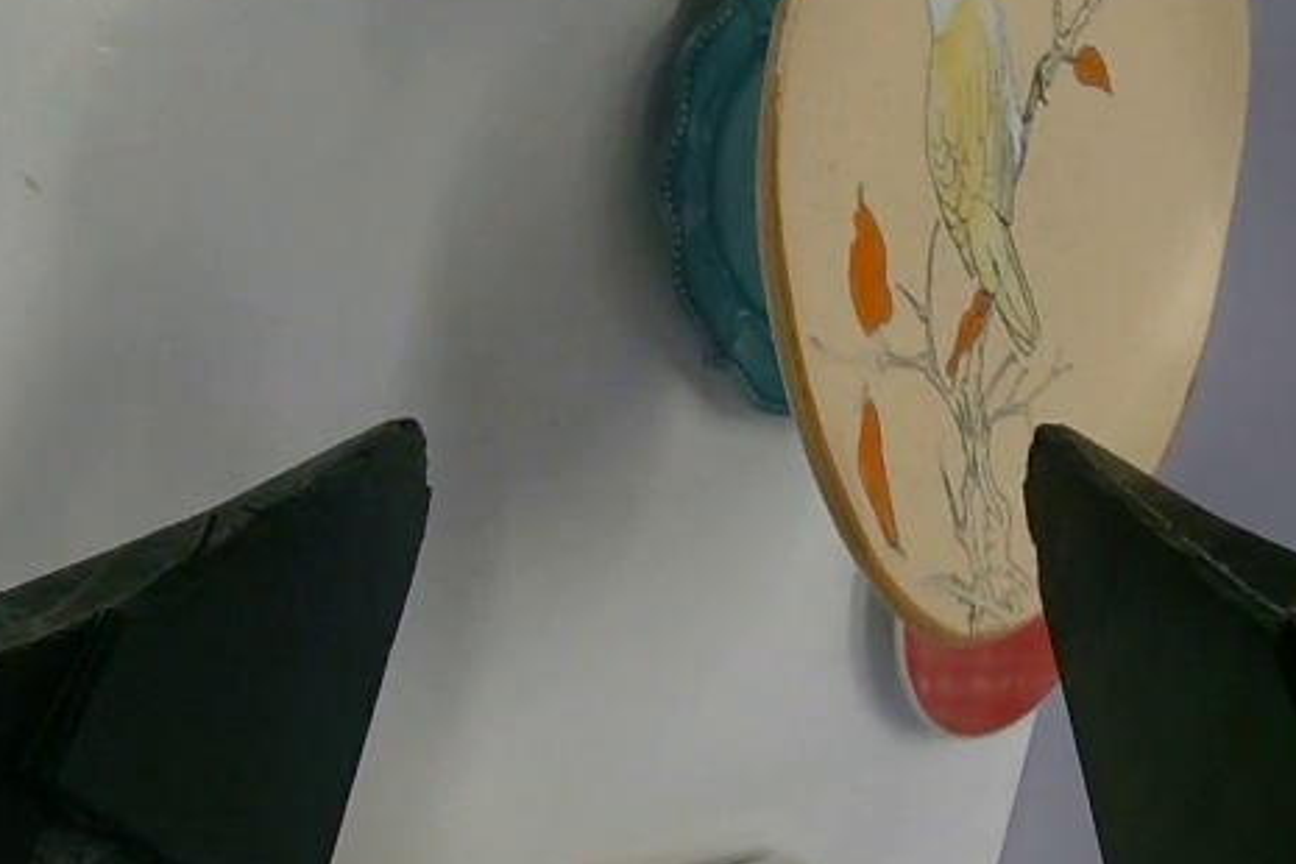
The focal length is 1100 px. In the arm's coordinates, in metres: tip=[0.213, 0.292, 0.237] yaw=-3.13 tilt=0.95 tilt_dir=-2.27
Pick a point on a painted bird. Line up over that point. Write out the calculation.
Painted bird: at (971, 107)
Going straight down, the gripper lands at: (218, 249)
Error right in the image ≈ 0.097 m
Error up in the image ≈ 0.042 m
Image right, in the arm's axes = (cos(yaw), sin(yaw)) = (cos(-3.13), sin(-3.13)) = (-1.000, -0.012)
Image up, in the arm's axes = (-sin(yaw), cos(yaw)) = (0.012, -1.000)
Move = error right · image right + error up · image up = 0.097 · (-1.000, -0.012) + 0.042 · (0.012, -1.000) = (-0.096, -0.043) m
Target = tip + move = (0.213, 0.292) + (-0.096, -0.043) = (0.117, 0.249) m
Length of the move = √((-0.096)² + (-0.043)²) = 0.105 m
Lined up already (within 0.02 m)? 0.105 ≥ 0.02, so no
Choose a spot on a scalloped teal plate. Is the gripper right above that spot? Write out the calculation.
Scalloped teal plate: at (726, 218)
Going straight down, the gripper lands at: (218, 249)
Error right in the image ≈ 0.184 m
Error up in the image ≈ -0.007 m (measured in the arm's xy plane; from this camera angle, the point appears above the landing spot)
Image right, in the arm's axes = (cos(yaw), sin(yaw)) = (cos(-3.13), sin(-3.13)) = (-1.000, -0.012)
Image up, in the arm's axes = (-sin(yaw), cos(yaw)) = (0.012, -1.000)
Move = error right · image right + error up · image up = 0.184 · (-1.000, -0.012) + (-0.007) · (0.012, -1.000) = (-0.184, 0.005) m
Target = tip + move = (0.213, 0.292) + (-0.184, 0.005) = (0.029, 0.297) m
Length of the move = √((-0.184)² + 0.005²) = 0.184 m
Lined up (within 0.02 m)? 0.184 ≥ 0.02, so no
